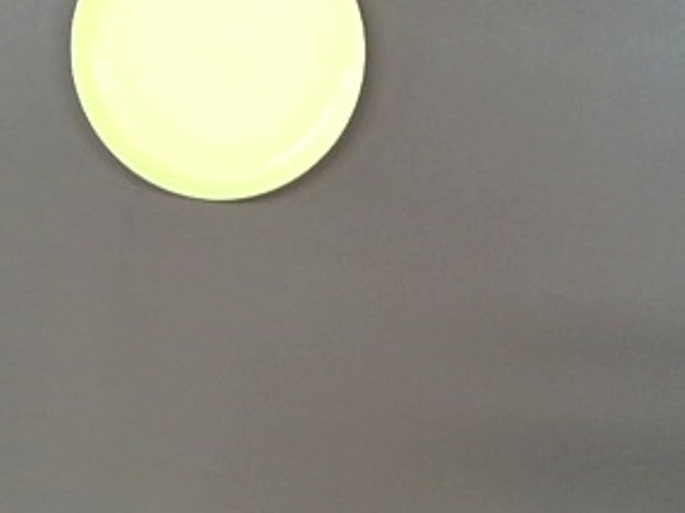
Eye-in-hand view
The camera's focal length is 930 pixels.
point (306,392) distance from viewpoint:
64.2 centimeters.
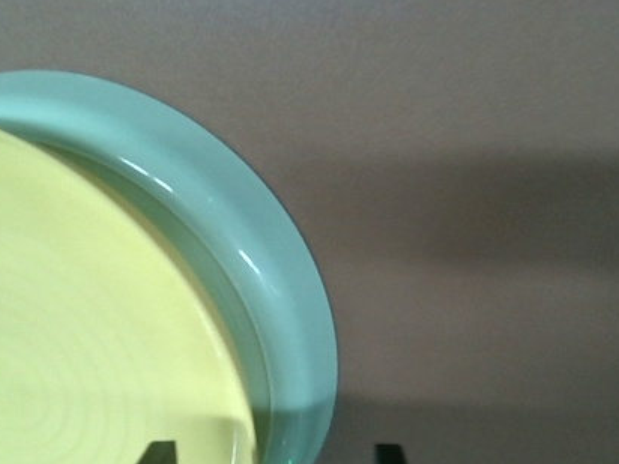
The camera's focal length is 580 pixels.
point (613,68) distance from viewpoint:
14.5 centimeters.
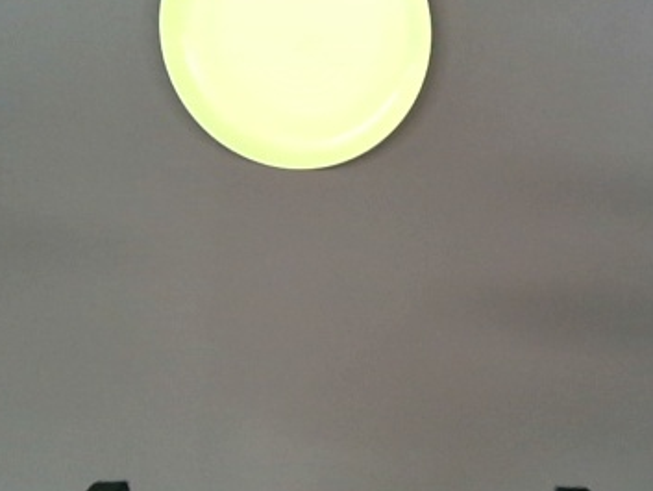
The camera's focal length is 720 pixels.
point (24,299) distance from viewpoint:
59.5 centimeters.
